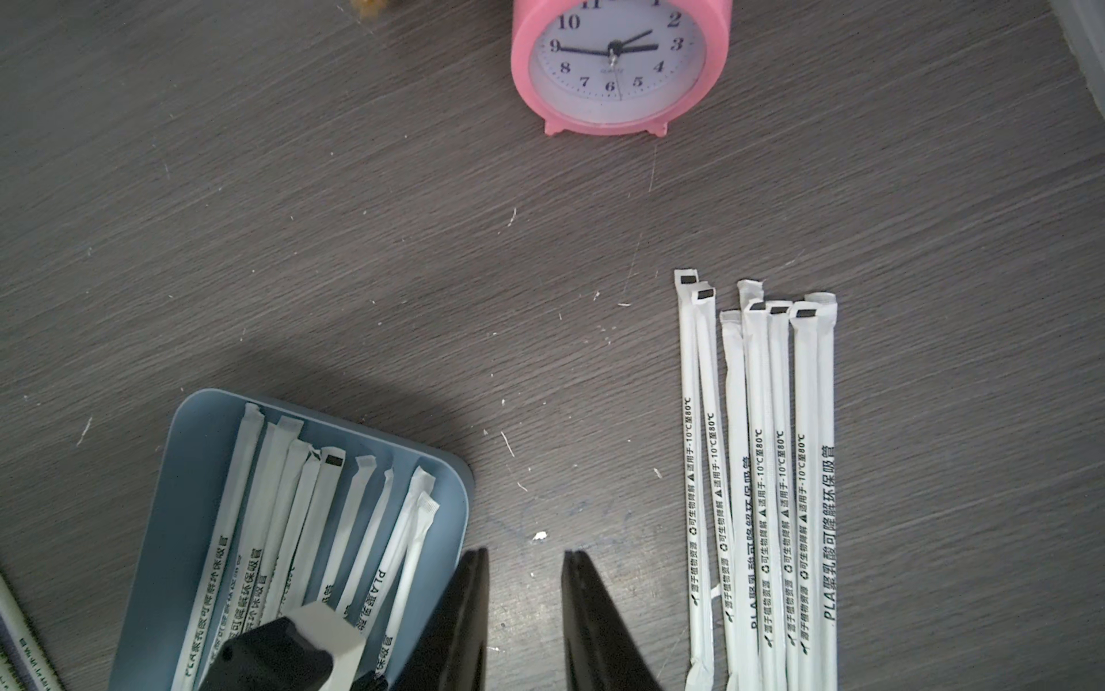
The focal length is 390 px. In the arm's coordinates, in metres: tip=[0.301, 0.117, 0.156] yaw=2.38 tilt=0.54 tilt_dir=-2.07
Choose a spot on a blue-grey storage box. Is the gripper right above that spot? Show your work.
Blue-grey storage box: at (209, 413)
Spot straight below the gripper: (575, 450)
Gap right in the picture ≈ -0.222 m
Gap up in the picture ≈ 0.019 m
Picture right, in the arm's axes = (cos(yaw), sin(yaw)) = (cos(2.38), sin(2.38)) = (-0.724, 0.690)
Picture up, in the arm's axes = (-sin(yaw), cos(yaw)) = (-0.690, -0.724)
Move = gap right * picture right + gap up * picture up = -0.222 * (-0.724, 0.690) + 0.019 * (-0.690, -0.724) = (0.148, -0.167) m
New position = tip + move = (0.301, 0.117) + (0.148, -0.167) = (0.449, -0.050) m
Length of the move = sqrt(0.148^2 + (-0.167)^2) = 0.223 m
Lined up (within 0.02 m)? 0.223 >= 0.02, so no
